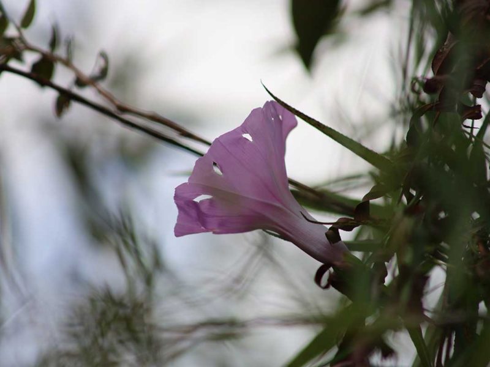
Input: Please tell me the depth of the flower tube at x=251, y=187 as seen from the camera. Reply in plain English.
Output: It's about 36.2 centimetres away.
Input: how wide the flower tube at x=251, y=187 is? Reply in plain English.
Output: About 6.0 centimetres, judging by the image.
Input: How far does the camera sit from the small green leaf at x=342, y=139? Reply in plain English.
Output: It's 33.4 centimetres away.
